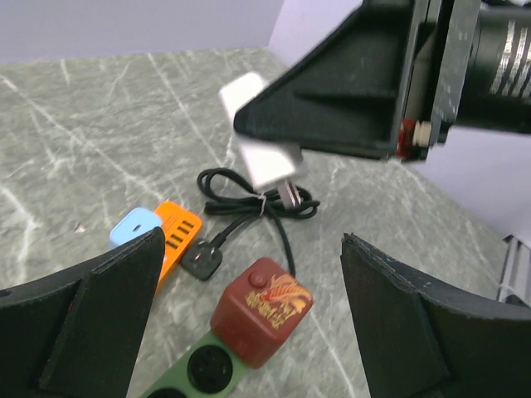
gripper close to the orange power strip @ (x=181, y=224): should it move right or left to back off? Right.
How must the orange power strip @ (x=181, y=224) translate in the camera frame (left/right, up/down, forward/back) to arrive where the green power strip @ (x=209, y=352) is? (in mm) 41 mm to the right / 100 mm down / 72 mm back.
